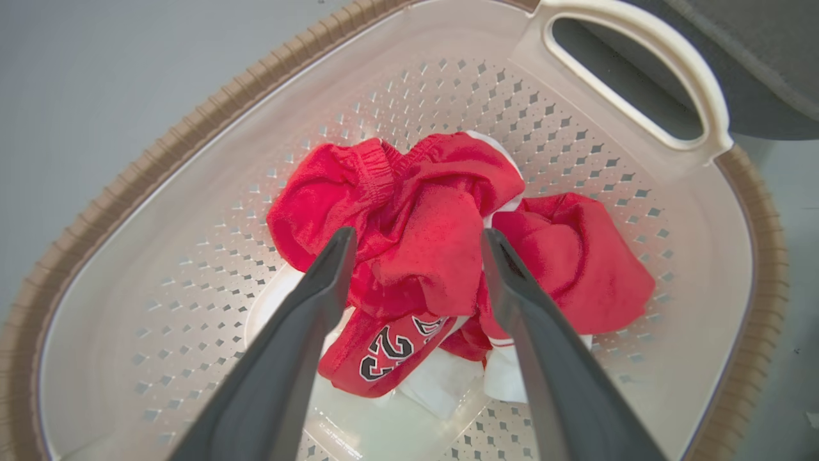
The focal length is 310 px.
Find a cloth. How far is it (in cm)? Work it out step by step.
Position in the image: (416, 199)
Opposite edges: (270, 209), (477, 290)
Apparent size = sqrt((477 - 270)**2 + (290 - 209)**2) = 222 px
Real size ~ 12.4 cm
Distance from the camera = focal length * real size / apparent size = 310 * 12.4 / 222 = 17.3 cm
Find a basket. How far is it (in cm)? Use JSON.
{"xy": [157, 282], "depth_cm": 13.9}
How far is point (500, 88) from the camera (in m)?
0.205
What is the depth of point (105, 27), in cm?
31.9
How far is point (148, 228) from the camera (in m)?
0.124
